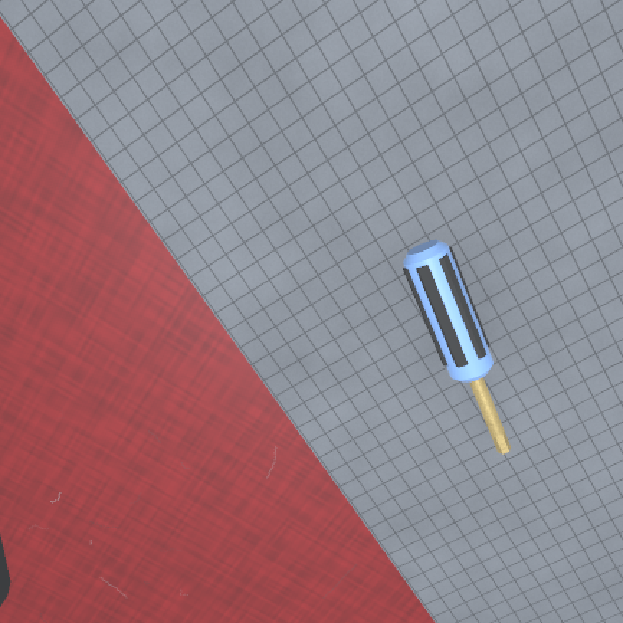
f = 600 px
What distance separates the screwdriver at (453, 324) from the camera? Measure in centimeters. 24.6 centimeters.
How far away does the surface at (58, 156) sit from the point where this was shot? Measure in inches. 10.0 inches.
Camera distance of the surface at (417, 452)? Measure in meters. 0.287 meters.
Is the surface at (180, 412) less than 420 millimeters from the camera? Yes.
